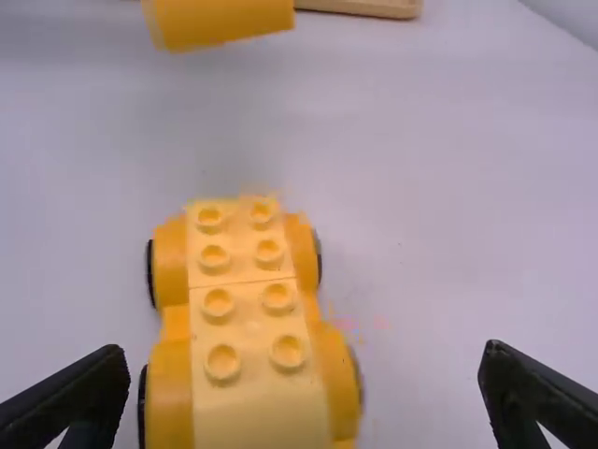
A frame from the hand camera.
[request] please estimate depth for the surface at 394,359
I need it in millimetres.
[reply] Close to 137 mm.
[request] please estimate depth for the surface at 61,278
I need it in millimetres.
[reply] Close to 142 mm.
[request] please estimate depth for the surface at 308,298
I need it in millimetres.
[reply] Close to 122 mm.
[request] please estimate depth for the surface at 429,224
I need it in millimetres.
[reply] Close to 189 mm.
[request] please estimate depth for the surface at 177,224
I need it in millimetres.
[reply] Close to 124 mm.
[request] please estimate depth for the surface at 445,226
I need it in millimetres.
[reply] Close to 189 mm.
